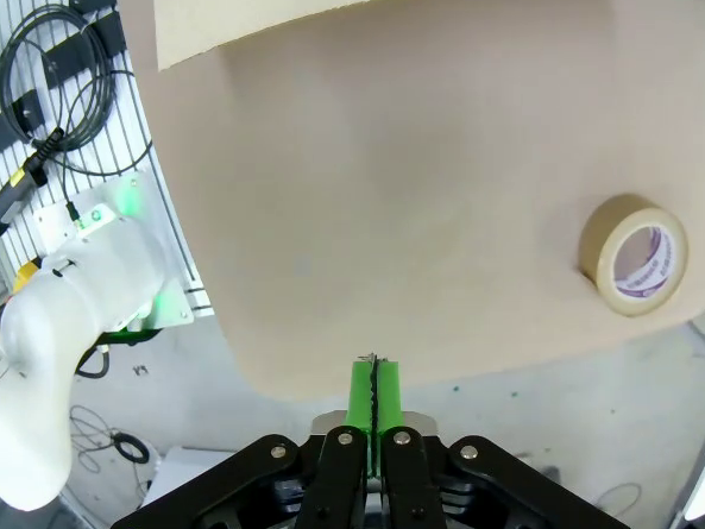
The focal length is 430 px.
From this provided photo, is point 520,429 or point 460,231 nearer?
point 460,231

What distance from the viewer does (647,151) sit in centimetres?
34.6

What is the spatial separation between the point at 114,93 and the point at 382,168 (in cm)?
40.5

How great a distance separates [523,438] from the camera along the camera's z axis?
147.7 centimetres

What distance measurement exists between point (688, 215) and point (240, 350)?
0.53m

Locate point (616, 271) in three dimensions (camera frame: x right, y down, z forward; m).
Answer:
(0.256, 0.007, 0.364)

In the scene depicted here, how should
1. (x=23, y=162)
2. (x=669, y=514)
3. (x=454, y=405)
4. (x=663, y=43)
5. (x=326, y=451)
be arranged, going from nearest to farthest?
1. (x=326, y=451)
2. (x=663, y=43)
3. (x=23, y=162)
4. (x=454, y=405)
5. (x=669, y=514)

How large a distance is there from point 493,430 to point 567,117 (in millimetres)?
1393

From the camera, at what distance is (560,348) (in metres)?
0.44

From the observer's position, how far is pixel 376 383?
0.12 m

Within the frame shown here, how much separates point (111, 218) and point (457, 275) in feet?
1.54

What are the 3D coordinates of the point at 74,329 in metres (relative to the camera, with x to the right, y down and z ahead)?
(-0.306, 0.071, 0.401)

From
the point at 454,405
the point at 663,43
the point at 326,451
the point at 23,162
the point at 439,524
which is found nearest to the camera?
the point at 439,524

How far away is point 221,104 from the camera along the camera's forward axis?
363mm

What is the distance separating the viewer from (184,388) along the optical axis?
5.095ft

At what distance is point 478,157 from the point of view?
1.206 ft

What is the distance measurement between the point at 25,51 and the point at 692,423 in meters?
2.53

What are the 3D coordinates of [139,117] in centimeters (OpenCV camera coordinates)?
(-29.0, -20.1, 51.5)

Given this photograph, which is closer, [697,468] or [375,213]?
[375,213]

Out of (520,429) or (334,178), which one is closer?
(334,178)

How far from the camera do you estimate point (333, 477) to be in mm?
87

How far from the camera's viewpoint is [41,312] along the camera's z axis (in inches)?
14.48

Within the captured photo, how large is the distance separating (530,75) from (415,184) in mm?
147
